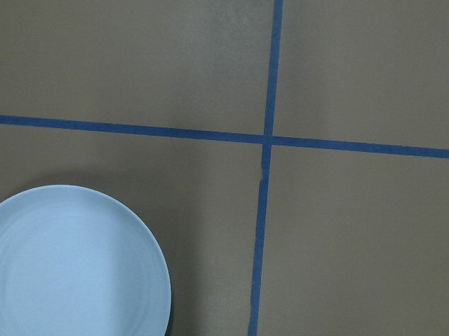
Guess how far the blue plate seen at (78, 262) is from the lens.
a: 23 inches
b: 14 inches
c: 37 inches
b: 14 inches
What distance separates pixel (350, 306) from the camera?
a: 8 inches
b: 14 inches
b: 14 inches
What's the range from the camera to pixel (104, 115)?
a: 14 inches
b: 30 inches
a: 14 inches
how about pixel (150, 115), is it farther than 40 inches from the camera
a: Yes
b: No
b: No
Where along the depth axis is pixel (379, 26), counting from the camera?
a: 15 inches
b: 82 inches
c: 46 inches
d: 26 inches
a: 15 inches
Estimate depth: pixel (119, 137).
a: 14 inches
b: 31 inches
a: 14 inches
